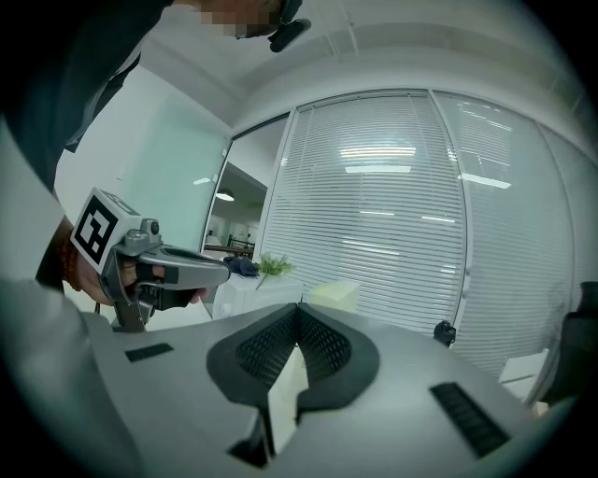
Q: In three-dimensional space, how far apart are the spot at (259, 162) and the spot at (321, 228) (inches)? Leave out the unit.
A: 71.6
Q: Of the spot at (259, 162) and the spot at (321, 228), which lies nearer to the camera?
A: spot at (321, 228)
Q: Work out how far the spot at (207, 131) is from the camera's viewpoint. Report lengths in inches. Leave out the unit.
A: 43.2
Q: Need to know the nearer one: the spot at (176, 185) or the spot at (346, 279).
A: spot at (346, 279)
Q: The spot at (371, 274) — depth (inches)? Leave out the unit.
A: 22.8
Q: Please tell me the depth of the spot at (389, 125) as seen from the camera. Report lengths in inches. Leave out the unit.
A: 24.8
